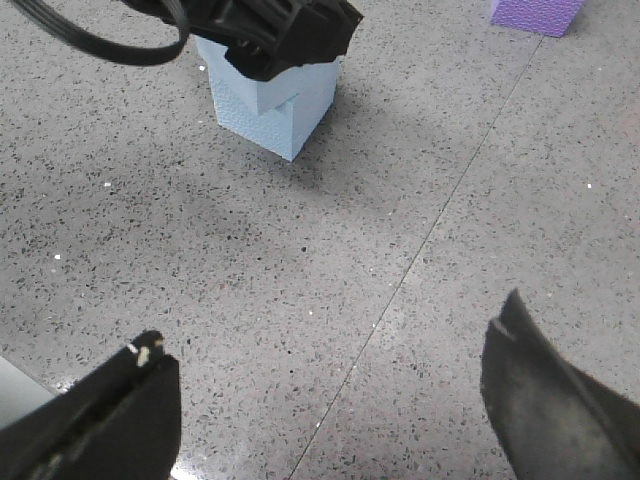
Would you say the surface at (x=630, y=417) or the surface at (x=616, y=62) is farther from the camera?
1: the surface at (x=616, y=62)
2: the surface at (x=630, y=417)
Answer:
1
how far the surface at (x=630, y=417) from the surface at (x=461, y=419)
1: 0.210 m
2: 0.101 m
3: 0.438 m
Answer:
1
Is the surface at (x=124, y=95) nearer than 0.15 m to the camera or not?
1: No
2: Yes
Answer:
1
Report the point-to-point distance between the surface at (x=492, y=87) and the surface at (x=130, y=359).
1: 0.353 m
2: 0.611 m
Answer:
1
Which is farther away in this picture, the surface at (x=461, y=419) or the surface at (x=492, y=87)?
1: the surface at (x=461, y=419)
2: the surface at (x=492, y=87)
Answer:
2
